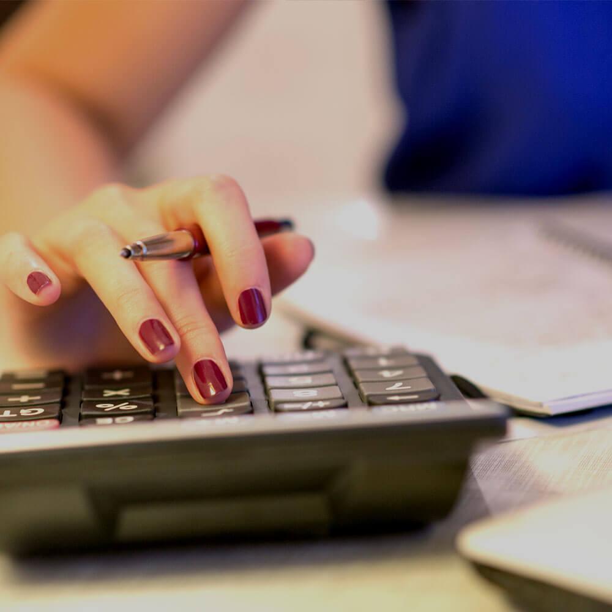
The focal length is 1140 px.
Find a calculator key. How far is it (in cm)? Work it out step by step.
Position in the image: (395, 387)
Endpoints: (359, 390), (432, 384)
Size in pixels = √((432 − 359)² + (390 − 384)²) = 73 px
Actual size ≈ 1.8 cm
Depth = focal length × actual size / size in pixels = 1140 × 1.8 / 73 = 28.1 cm
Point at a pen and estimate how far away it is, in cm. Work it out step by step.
Position in the image: (188, 242)
Endpoints: (120, 253), (292, 223)
Size in pixels = √((292 − 120)² + (253 − 223)²) = 175 px
Actual size ≈ 4.9 cm
Depth = focal length × actual size / size in pixels = 1140 × 4.9 / 175 = 31.9 cm
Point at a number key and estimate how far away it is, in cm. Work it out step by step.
Position in the image: (304, 395)
Endpoints: (269, 397), (341, 392)
Size in pixels = √((341 − 269)² + (397 − 392)²) = 72 px
Actual size ≈ 1.8 cm
Depth = focal length × actual size / size in pixels = 1140 × 1.8 / 72 = 28.5 cm
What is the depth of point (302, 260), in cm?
33.7
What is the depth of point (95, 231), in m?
0.329
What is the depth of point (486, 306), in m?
0.412
